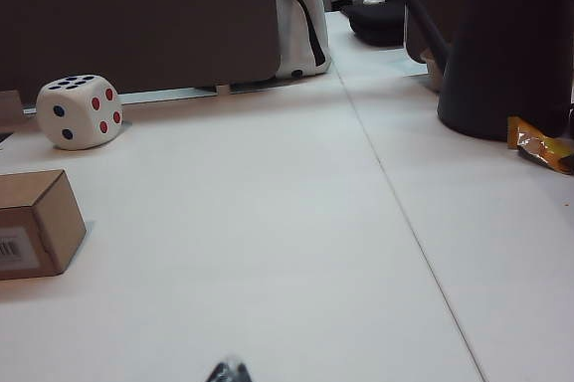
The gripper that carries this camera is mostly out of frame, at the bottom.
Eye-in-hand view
Q: How far must the end effector move forward until its tips are level with the box @ (16, 225)?
a: 14.8 cm
b: 22.3 cm
c: 50.3 cm
d: 33.5 cm
A: b: 22.3 cm
Q: If the gripper were to line up with the box @ (16, 225), would it shift left or right?
a: right
b: left
A: b: left
